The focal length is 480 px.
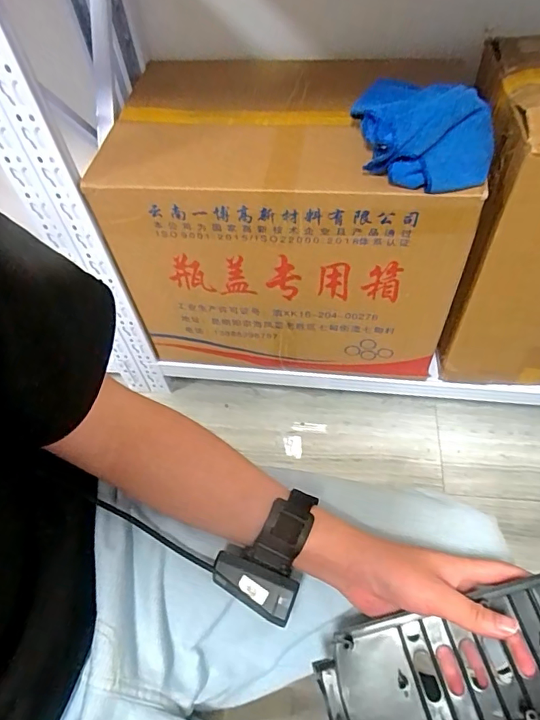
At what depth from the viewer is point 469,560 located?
0.381 metres

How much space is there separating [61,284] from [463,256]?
1.920ft

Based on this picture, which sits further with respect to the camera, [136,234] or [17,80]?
[136,234]

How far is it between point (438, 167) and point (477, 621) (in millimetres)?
523

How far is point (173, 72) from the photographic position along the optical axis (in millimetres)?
919

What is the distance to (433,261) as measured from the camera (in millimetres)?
740

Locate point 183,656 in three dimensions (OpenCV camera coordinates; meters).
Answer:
(-0.073, 0.251, 0.409)

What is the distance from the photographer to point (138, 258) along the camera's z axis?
2.732 ft

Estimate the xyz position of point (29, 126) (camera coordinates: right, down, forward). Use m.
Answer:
(-0.323, -0.314, 0.650)

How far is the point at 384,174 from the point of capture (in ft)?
2.217

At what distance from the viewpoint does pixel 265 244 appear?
2.470 ft

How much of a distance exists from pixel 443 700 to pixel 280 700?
57.7 centimetres

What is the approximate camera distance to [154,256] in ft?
2.701

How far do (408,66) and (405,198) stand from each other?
413mm

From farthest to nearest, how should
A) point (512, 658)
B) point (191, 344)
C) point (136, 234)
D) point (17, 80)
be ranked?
point (191, 344)
point (136, 234)
point (17, 80)
point (512, 658)

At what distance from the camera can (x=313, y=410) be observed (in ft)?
3.789

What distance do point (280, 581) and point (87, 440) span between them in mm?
185

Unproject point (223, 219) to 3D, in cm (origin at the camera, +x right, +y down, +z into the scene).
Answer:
(-7.0, -21.1, 72.4)

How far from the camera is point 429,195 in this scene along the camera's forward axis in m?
0.646

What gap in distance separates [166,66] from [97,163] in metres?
0.321

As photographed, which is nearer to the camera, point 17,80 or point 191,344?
point 17,80

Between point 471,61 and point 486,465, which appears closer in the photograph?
point 471,61

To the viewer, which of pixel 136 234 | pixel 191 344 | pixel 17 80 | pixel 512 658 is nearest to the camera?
pixel 512 658
